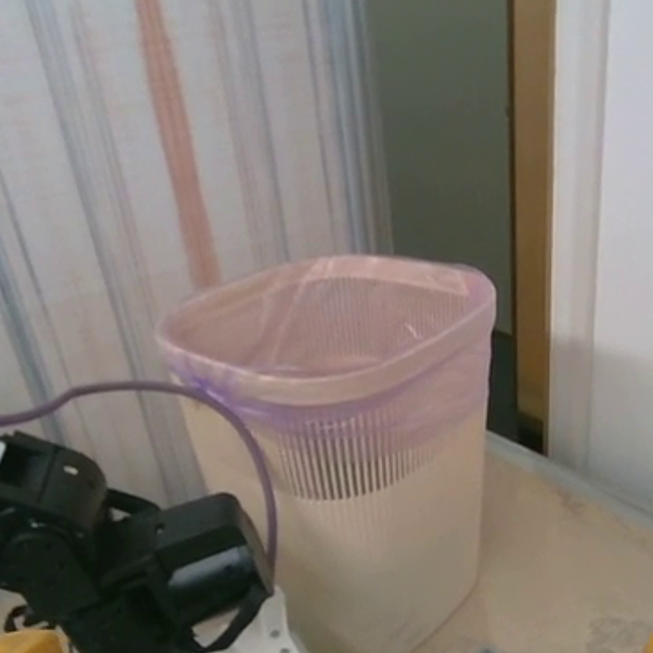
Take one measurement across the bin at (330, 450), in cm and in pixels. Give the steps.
Physical span ≈ 36.0 cm
Edges: (298, 261), (463, 597)
Apparent span = √((463 − 298)² + (597 − 261)²) = 374 px
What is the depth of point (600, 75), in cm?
70.8
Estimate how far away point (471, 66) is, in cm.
232.8
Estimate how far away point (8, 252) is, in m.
0.729
